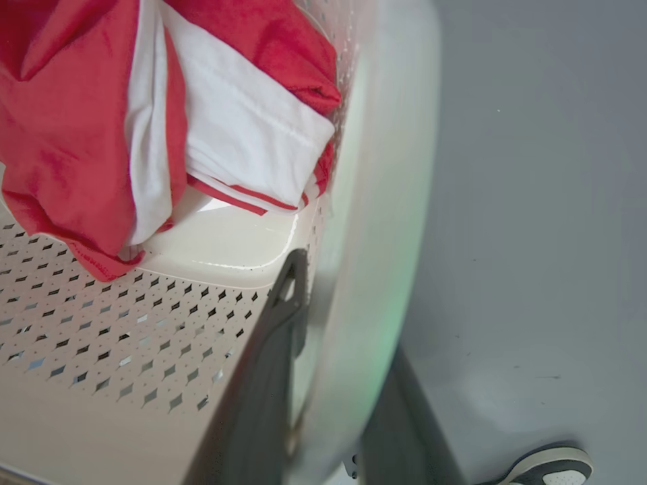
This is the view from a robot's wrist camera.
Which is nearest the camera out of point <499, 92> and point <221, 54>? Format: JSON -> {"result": "point <221, 54>"}
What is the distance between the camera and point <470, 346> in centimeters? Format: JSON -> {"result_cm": 49.0}
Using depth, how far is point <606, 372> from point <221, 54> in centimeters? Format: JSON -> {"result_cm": 63.1}
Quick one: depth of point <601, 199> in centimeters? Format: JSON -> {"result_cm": 43.2}
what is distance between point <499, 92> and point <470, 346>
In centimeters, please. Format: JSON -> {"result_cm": 34.9}
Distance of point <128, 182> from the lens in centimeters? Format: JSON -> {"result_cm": 18.3}
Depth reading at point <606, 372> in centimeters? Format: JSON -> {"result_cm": 48.3}
